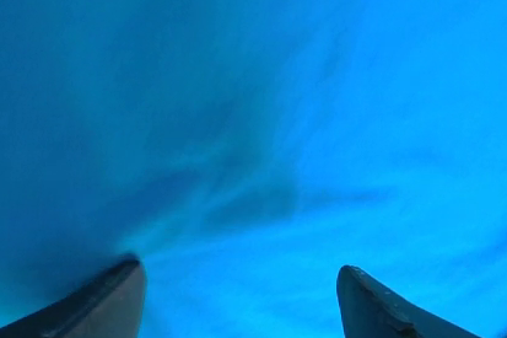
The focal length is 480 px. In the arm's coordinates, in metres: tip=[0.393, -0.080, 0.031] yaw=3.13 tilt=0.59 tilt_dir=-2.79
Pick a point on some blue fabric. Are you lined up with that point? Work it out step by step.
Blue fabric: pixel (260, 103)
Where the gripper would land: (208, 239)
Error right in the image ≈ 0.018 m
Error up in the image ≈ 0.045 m
Image right, in the arm's axes = (cos(yaw), sin(yaw)) = (cos(3.13), sin(3.13)) = (-1.000, 0.012)
Image up, in the arm's axes = (-sin(yaw), cos(yaw)) = (-0.012, -1.000)
Move = error right × image right + error up × image up = 0.018 × (-1.000, 0.012) + 0.045 × (-0.012, -1.000) = (-0.019, -0.045) m
New position = tip + move = (0.393, -0.080) + (-0.019, -0.045) = (0.374, -0.125) m
Distance to move = √((-0.019)² + (-0.045)²) = 0.049 m
Lined up (within 0.02 m)? 0.049 ≥ 0.02, so no
